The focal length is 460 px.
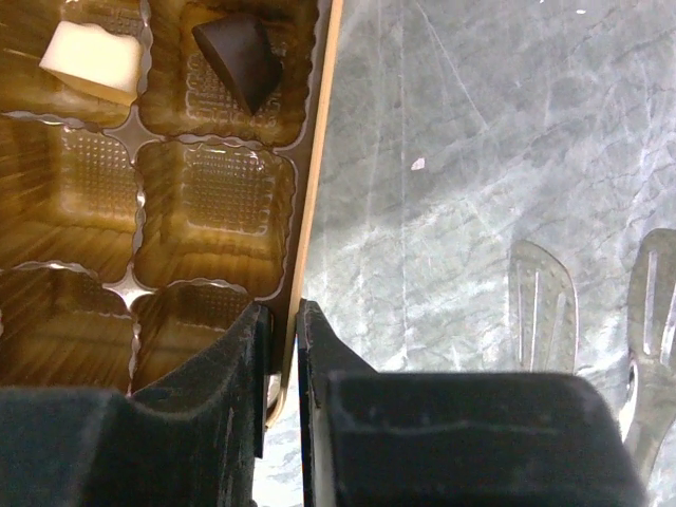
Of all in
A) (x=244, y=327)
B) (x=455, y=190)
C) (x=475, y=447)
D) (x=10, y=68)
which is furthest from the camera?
(x=455, y=190)

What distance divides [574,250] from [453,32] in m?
0.099

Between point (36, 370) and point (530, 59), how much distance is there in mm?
201

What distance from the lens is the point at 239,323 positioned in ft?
0.391

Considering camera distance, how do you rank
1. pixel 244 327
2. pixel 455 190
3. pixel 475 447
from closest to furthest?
1. pixel 475 447
2. pixel 244 327
3. pixel 455 190

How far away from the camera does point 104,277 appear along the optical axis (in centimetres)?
14.7

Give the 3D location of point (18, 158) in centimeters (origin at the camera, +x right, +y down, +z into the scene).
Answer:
(-10.8, -3.2, 14.6)

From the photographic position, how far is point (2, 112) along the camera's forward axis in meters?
0.139

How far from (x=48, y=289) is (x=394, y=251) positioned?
0.128 m

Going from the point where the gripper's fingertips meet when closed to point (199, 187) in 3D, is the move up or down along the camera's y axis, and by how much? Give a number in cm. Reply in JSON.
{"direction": "up", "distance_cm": 4.2}

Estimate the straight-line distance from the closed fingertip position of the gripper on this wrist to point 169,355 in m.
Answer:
0.042

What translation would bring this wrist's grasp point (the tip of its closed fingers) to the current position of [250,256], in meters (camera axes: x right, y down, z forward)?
(-0.015, -0.017, 0.017)

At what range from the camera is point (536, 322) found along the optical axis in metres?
0.202

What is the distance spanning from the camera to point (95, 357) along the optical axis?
14.5 cm

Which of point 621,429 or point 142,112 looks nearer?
point 621,429

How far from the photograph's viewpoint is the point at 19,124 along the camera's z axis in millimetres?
143

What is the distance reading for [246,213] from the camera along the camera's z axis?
0.165 m

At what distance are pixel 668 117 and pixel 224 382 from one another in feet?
0.627

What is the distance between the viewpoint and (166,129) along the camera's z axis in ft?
0.495

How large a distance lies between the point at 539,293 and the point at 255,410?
13.8 centimetres

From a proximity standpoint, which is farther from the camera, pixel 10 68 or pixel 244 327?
pixel 10 68

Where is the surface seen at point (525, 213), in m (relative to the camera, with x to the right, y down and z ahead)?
(0.074, -0.016, 0.187)

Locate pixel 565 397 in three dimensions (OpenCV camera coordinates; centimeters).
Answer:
(1.7, 1.1, 3.5)

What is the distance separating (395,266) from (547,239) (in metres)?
0.062

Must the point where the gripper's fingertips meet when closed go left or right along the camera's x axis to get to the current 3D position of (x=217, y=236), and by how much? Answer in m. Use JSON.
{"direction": "left", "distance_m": 0.028}

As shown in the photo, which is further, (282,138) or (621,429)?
(282,138)

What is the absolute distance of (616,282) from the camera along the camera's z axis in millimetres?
200
